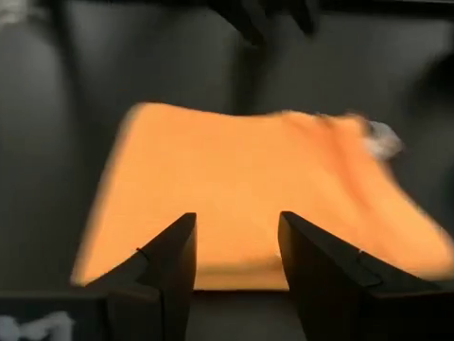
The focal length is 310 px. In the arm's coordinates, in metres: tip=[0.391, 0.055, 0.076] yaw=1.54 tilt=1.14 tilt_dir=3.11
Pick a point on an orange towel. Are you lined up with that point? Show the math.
Orange towel: pixel (264, 180)
Where the gripper would land if it went straight down: (226, 313)
Offset right in the image ≈ 0.030 m
Offset up in the image ≈ 0.087 m
Image right, in the arm's axes = (cos(yaw), sin(yaw)) = (cos(1.54), sin(1.54)) = (0.031, 1.000)
Image up, in the arm's axes = (-sin(yaw), cos(yaw)) = (-1.000, 0.031)
Move = offset right × image right + offset up × image up = 0.030 × (0.031, 1.000) + 0.087 × (-1.000, 0.031) = (-0.086, 0.033) m
New position = tip + move = (0.391, 0.055) + (-0.086, 0.033) = (0.305, 0.088) m
Distance to move = √((-0.086)² + 0.033²) = 0.092 m
Lined up (within 0.02 m)? 0.092 ≥ 0.02, so no
